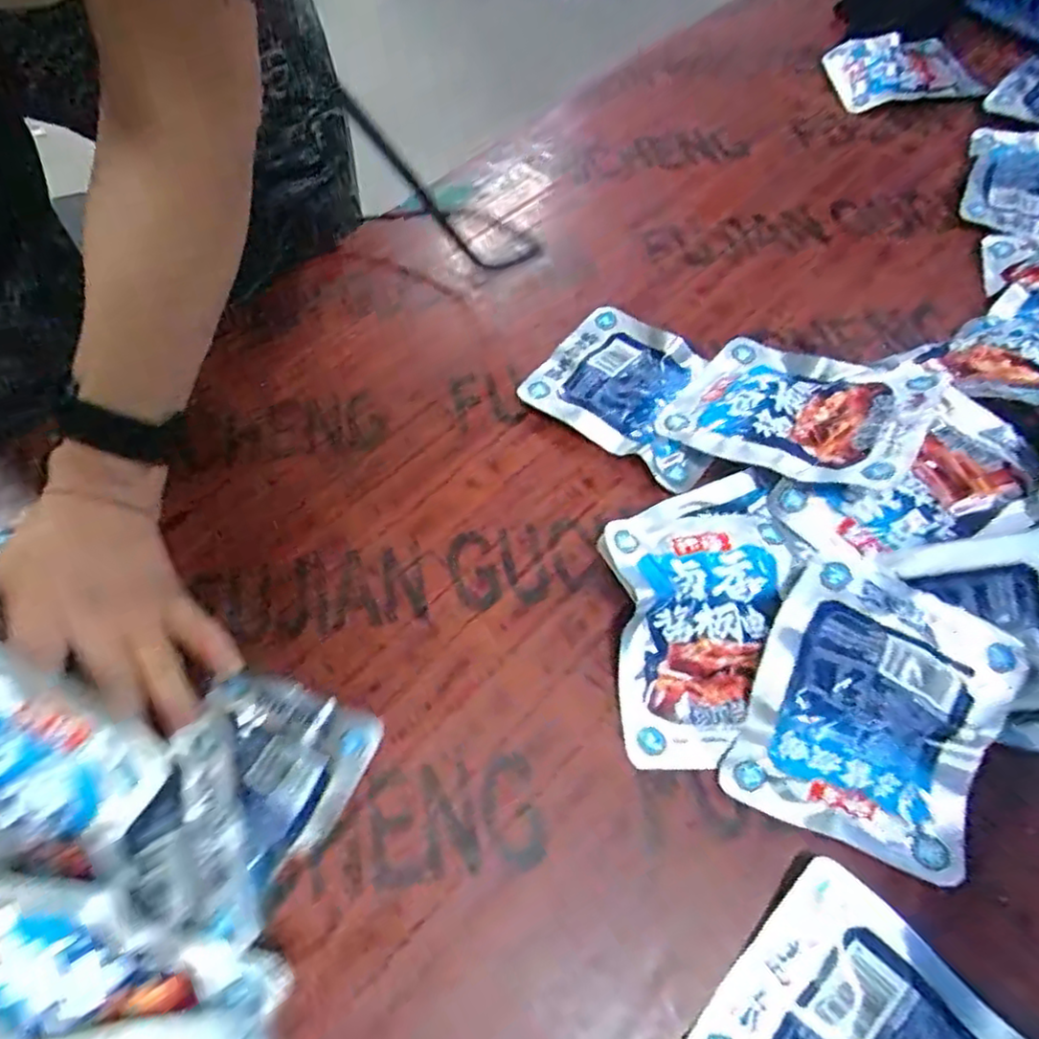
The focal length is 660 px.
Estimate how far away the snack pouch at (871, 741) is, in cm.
30.0
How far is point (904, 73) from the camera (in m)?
0.666
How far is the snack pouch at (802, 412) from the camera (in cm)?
39.0
